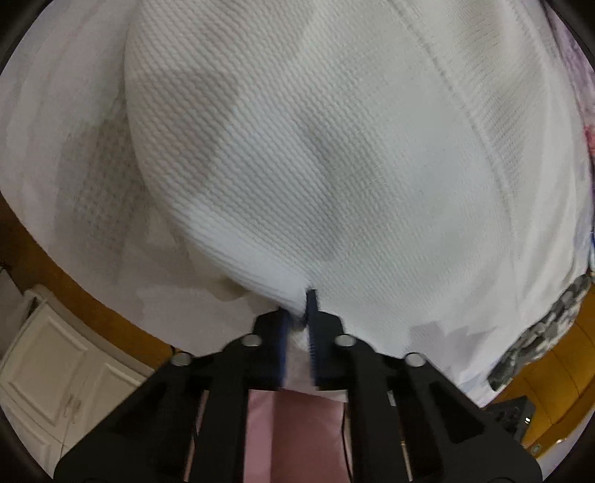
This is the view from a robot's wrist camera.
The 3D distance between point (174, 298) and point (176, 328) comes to 3.2 cm.
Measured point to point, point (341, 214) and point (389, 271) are 5.0 cm apart.
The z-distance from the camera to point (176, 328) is 14.9 cm.
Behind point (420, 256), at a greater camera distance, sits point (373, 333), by 2.3 cm.
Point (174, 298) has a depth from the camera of 13.7 cm.
